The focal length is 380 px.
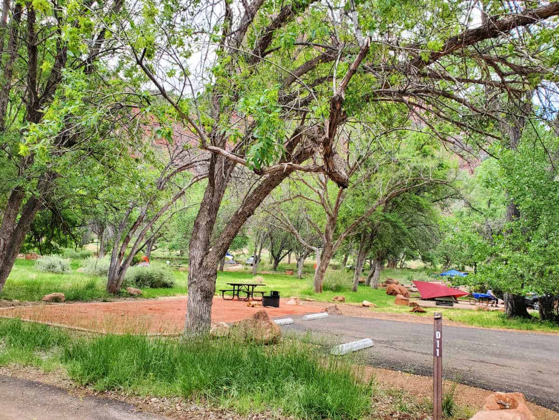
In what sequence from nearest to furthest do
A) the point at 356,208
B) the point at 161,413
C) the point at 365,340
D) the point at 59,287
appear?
the point at 161,413
the point at 365,340
the point at 59,287
the point at 356,208

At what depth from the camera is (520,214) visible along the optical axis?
13797 mm

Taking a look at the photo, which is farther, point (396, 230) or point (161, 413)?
point (396, 230)

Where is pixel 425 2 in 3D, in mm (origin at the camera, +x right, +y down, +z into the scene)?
(2206, -3145, 5801)

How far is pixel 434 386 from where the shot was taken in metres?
3.73

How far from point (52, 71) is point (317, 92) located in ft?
21.8

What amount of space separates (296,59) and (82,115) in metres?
4.25

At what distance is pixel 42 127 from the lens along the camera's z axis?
500cm

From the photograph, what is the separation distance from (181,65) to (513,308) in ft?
48.1

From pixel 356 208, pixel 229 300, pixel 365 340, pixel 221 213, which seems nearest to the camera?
pixel 365 340

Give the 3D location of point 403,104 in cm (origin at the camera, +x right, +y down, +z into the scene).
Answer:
(237, -201, 732)

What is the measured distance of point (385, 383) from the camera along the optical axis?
5352mm

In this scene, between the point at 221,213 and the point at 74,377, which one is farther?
the point at 221,213

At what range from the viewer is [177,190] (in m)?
16.6

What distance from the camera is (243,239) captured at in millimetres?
42750

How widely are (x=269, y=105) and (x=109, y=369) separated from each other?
387cm

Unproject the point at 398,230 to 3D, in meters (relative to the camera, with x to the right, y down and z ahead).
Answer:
(7.25, 1.24, 23.41)

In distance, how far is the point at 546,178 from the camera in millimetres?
11797

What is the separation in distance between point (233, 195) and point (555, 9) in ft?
29.8

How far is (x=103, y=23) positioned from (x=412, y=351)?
25.4 feet

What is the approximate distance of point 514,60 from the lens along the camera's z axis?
6262mm

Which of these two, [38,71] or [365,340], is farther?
[38,71]

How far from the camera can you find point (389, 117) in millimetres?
7258
